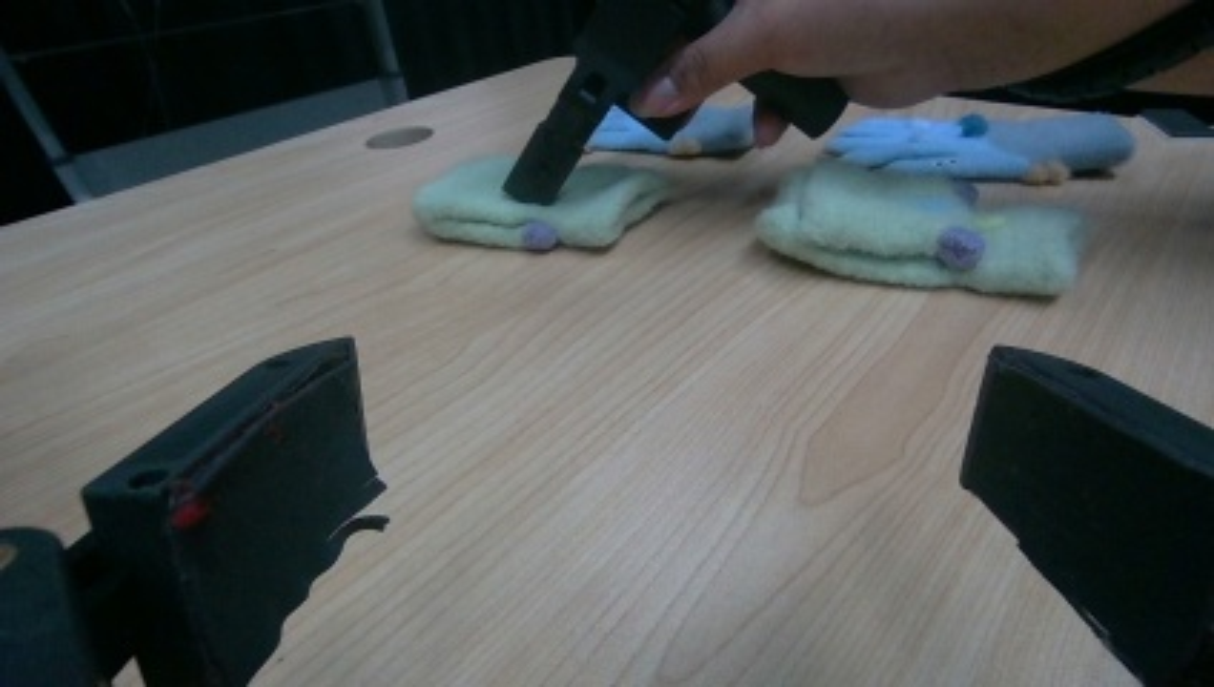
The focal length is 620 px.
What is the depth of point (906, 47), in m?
0.23
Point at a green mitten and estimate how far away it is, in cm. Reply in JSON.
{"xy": [465, 210], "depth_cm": 28.7}
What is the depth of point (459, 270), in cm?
27.7
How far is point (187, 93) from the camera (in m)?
1.44
